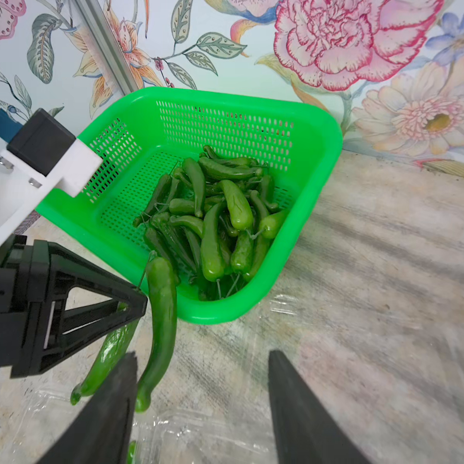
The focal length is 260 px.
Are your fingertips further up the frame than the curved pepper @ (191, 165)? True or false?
False.
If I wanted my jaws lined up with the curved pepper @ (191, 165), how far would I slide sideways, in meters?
Approximately 0.016 m left.
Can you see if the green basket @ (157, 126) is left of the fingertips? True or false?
True
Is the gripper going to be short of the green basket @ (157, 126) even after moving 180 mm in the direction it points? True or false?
True
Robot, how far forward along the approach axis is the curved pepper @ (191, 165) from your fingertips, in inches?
Close to 10.9 in.
